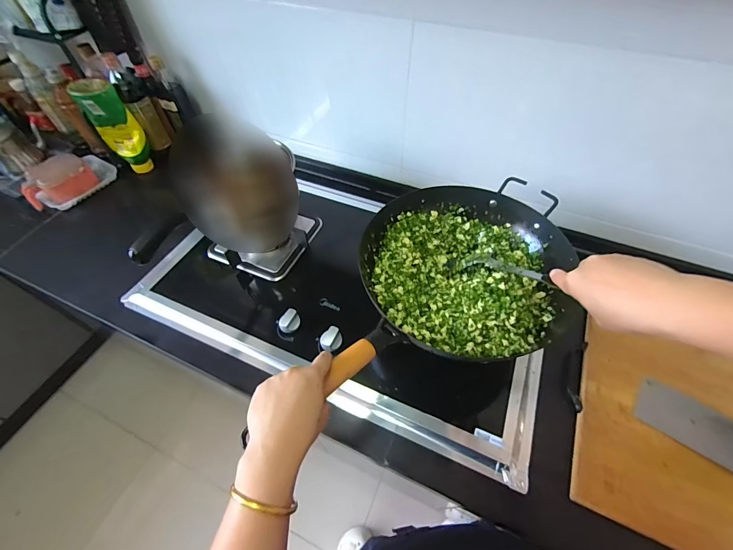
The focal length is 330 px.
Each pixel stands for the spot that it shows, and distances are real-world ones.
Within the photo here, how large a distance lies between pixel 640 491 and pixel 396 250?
1.607 ft

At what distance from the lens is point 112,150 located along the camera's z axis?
91.5 centimetres

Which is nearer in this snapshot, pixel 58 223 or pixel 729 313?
pixel 729 313

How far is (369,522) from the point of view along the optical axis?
41.40 inches

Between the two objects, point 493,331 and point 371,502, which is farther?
point 371,502

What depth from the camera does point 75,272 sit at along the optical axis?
3.145ft

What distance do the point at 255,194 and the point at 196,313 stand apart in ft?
0.872

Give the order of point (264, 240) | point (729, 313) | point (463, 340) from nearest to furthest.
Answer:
point (729, 313)
point (463, 340)
point (264, 240)

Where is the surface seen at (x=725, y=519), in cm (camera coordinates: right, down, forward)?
(47.4, 32.3, 43.8)

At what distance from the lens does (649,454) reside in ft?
1.591

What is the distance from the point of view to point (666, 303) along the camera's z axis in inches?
9.72

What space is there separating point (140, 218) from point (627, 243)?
1.358 m

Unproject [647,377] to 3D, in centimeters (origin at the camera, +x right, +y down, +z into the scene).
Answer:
(46.3, 16.9, 54.6)

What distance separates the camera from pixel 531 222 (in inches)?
23.32

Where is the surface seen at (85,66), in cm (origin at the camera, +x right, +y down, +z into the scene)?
(-74.5, -55.3, 88.1)

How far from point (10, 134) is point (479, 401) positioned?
4.423 feet

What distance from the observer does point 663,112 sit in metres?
0.589

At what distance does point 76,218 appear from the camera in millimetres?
956

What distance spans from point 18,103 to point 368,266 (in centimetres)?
122.4

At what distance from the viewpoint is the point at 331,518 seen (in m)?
1.029

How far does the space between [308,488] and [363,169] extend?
98.2 centimetres

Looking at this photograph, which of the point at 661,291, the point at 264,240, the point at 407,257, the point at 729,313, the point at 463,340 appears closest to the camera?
the point at 729,313
